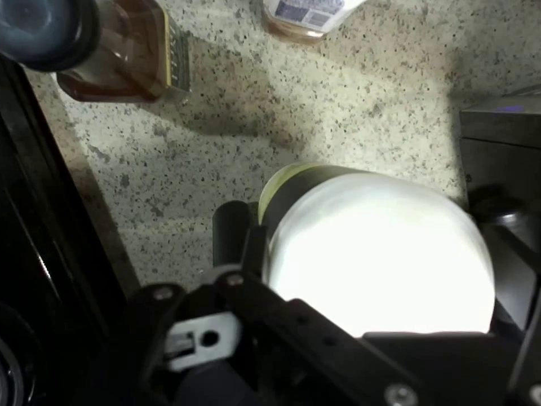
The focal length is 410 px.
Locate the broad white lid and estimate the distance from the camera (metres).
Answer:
[383,254], 0.148 metres

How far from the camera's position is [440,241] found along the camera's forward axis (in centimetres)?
14.9

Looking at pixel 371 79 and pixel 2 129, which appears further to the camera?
pixel 371 79

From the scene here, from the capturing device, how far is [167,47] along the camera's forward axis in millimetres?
262

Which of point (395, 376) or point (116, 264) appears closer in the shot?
point (395, 376)

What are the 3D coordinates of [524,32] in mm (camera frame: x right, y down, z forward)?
(246, -165, 384)

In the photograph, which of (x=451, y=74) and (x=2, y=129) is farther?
(x=451, y=74)

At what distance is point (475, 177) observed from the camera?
1.232 feet

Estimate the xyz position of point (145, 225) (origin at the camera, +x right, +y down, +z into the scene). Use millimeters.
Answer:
(-118, 22, 401)

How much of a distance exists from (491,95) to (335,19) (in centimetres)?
22.8

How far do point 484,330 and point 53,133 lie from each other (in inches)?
14.54

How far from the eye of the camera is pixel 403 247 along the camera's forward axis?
14.8cm

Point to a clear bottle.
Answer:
[310, 17]

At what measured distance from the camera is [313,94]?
38.4 centimetres

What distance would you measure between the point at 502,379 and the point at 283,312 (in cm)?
4.8

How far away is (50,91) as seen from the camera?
1.213ft

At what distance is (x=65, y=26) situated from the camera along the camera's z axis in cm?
16.4

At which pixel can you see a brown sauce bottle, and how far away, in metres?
(129, 56), 0.222 metres

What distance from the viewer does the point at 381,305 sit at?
0.479ft

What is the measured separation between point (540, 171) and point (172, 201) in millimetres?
307
